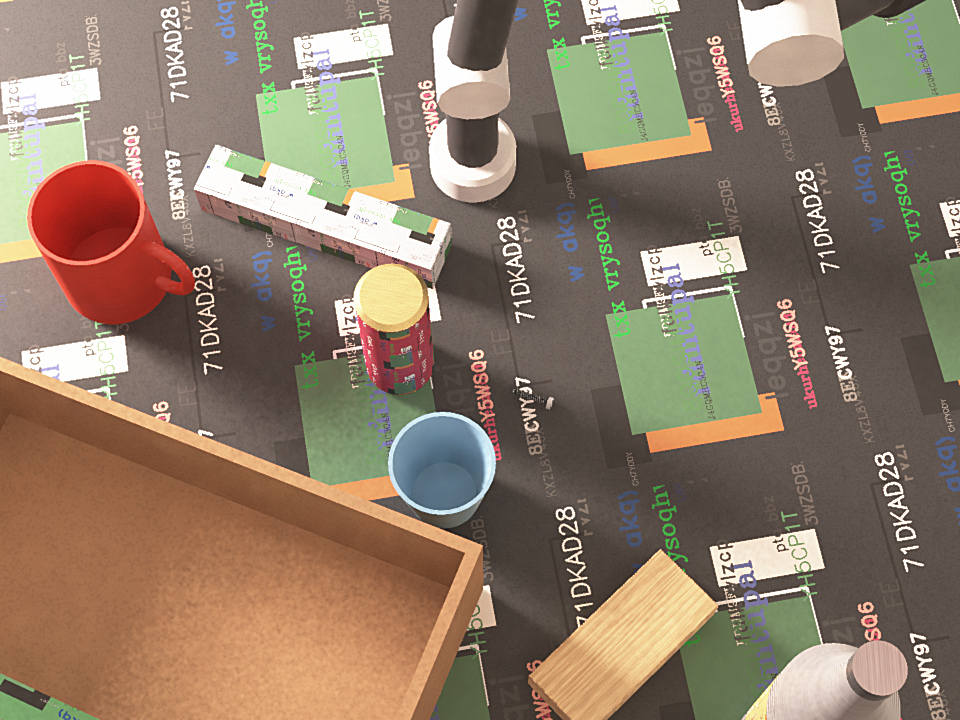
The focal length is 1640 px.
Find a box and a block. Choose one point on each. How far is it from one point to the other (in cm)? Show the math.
Box: pixel (321, 214), depth ≈ 128.8 cm
Block: pixel (623, 642), depth ≈ 116.9 cm
Gap across the image ≈ 38.9 cm
Depth gap = 128.8 - 116.9 = 11.9 cm
Straight-line distance = sqrt(gap across the image^2 + depth gap^2) = sqrt(38.9^2 + 11.9^2) = 40.7 cm
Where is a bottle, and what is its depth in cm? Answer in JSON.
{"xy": [836, 685], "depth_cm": 93.0}
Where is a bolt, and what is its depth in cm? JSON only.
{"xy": [535, 398], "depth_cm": 126.3}
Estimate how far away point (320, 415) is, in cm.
126.6
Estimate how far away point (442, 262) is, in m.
1.306
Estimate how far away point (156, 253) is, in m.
1.213
